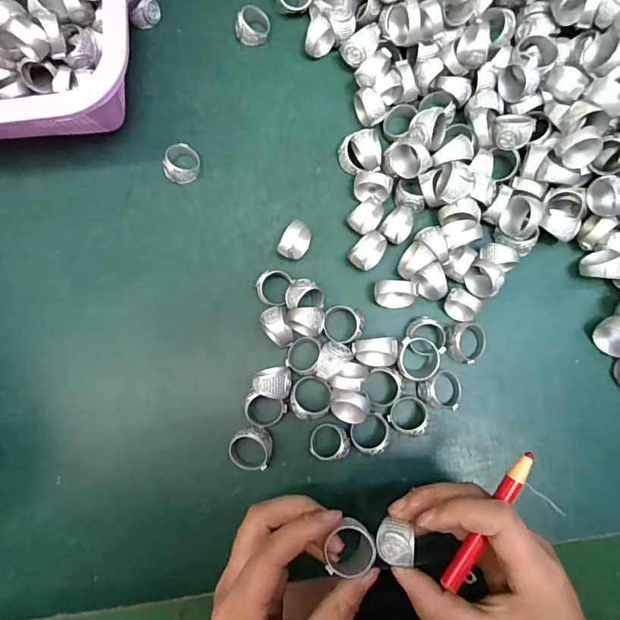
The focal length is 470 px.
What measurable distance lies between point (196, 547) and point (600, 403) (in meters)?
0.278

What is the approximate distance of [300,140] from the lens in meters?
0.337

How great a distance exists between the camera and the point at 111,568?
0.966ft

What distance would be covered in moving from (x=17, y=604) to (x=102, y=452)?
10.2 cm

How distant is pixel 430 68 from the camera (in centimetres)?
31.7

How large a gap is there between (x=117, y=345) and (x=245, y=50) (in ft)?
0.768

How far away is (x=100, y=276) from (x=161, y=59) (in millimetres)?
170

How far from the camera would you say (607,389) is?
1.020ft

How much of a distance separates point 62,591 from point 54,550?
0.082 feet

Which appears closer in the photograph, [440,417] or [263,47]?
[440,417]

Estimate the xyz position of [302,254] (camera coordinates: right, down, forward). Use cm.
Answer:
(-0.5, -3.8, 32.0)

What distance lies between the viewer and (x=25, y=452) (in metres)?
0.303

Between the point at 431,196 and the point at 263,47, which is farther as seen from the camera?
the point at 263,47

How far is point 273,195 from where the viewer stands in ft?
1.091

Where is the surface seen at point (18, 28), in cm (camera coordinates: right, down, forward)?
(-17.9, -17.3, 28.8)

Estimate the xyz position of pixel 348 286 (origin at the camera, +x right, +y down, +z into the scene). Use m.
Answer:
(0.026, -0.016, 0.319)

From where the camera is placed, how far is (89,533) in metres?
0.296

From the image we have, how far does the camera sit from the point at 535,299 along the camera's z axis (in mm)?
319

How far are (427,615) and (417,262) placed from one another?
192 mm

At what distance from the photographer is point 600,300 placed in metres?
0.316

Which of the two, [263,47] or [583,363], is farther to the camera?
[263,47]
